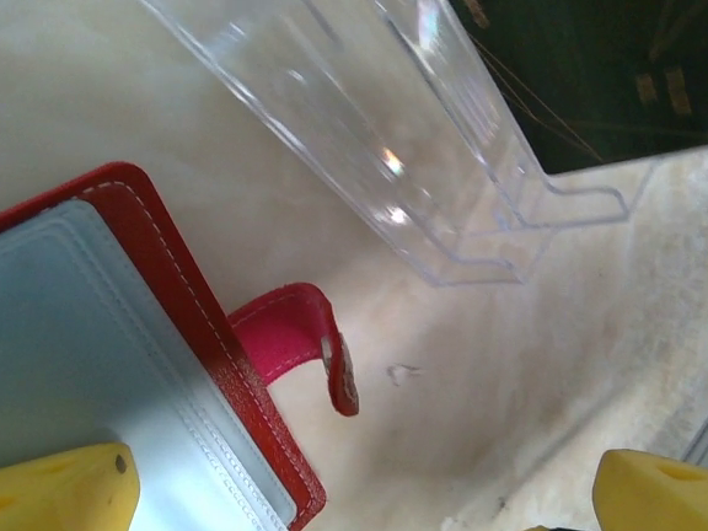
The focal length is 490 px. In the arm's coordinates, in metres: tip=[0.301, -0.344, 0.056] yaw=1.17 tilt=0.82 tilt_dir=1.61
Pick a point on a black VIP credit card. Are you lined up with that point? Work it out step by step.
Black VIP credit card: pixel (606, 78)
Going straight down, the gripper lands at: (273, 422)
Error right in the picture ≈ 0.067 m
Error up in the picture ≈ 0.084 m
Picture right, in the arm's axes = (cos(yaw), sin(yaw)) = (cos(1.17), sin(1.17)) = (0.390, 0.921)
Picture up, in the arm's axes = (-sin(yaw), cos(yaw)) = (-0.921, 0.390)
Move = error right · picture right + error up · picture up = 0.067 · (0.390, 0.921) + 0.084 · (-0.921, 0.390) = (-0.051, 0.094) m
Goal = tip + move = (0.301, -0.344) + (-0.051, 0.094) = (0.250, -0.250) m
Distance to move = √((-0.051)² + 0.094²) = 0.107 m
Lined up (within 0.02 m)? 0.107 ≥ 0.02, so no
